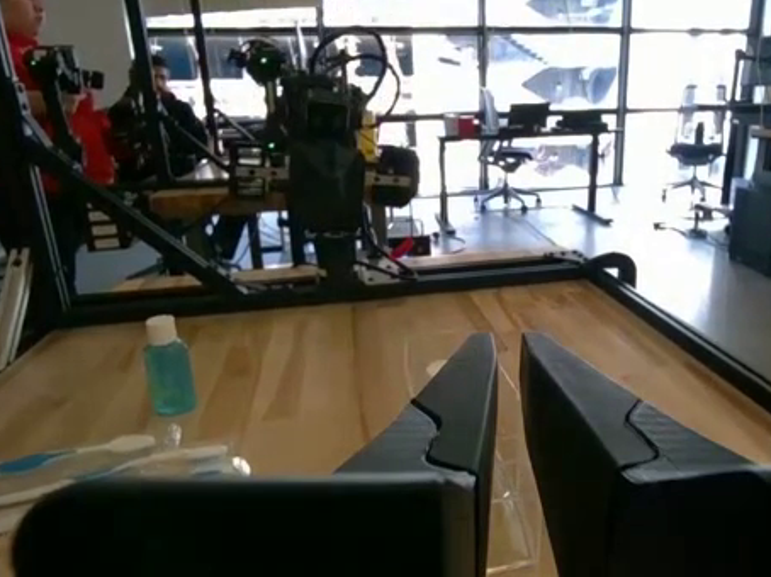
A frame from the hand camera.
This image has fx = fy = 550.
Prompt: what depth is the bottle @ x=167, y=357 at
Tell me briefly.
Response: Estimated at 485mm.

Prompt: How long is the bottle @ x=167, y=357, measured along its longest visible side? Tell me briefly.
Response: Somewhere around 92mm.

